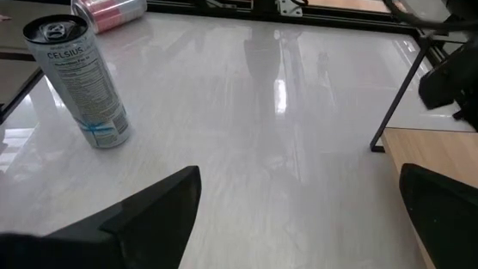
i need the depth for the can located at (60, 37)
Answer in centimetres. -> About 26.1 cm from the camera.
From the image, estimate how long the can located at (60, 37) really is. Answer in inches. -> Probably 6.3 in.
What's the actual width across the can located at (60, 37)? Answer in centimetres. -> Maybe 5.8 cm.
